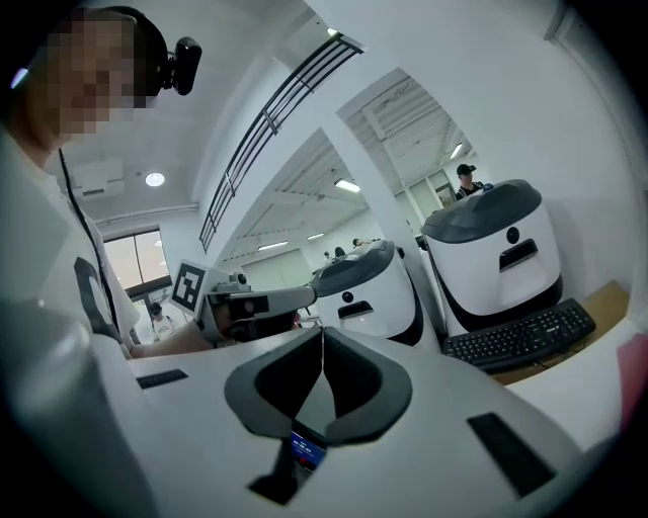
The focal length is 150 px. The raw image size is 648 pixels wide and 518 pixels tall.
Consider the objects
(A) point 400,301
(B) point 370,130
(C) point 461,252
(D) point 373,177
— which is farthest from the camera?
(B) point 370,130

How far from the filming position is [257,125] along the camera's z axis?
6.678ft

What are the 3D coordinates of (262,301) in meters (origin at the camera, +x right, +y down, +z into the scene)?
(-0.072, 0.055, 0.170)

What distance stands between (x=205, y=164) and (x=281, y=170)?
2.949m

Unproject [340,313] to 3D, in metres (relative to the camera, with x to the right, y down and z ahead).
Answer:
(0.083, 0.276, 0.704)

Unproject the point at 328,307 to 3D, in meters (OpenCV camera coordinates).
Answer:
(0.025, 0.253, 0.729)

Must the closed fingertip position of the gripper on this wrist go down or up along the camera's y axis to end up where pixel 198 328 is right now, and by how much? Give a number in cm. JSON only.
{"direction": "down", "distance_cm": 4.1}

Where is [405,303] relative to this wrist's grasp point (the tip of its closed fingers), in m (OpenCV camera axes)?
(0.377, 0.162, 0.521)

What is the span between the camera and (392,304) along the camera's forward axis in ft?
2.036

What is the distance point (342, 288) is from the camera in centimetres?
67.4

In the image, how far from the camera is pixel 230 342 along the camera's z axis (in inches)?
6.79

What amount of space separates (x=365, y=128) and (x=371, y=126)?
9.8cm

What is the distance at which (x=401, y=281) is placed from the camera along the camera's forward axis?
2.130ft

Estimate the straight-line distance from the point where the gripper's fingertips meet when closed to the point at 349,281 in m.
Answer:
0.567

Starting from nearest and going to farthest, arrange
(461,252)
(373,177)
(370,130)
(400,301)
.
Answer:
(461,252), (400,301), (373,177), (370,130)

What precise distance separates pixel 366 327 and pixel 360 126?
8.295 ft

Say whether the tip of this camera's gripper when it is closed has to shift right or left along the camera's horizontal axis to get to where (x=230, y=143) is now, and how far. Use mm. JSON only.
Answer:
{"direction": "left", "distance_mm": 2003}

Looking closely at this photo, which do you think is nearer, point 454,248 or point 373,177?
point 454,248

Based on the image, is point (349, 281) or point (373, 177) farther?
point (373, 177)

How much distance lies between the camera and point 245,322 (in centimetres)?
17.4

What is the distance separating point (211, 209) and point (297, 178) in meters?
2.724

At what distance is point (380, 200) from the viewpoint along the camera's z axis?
47.70 inches

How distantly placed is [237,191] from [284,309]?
304.0 centimetres

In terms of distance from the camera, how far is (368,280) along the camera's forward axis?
629 millimetres

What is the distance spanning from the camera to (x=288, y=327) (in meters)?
0.182

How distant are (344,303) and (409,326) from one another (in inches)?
12.51
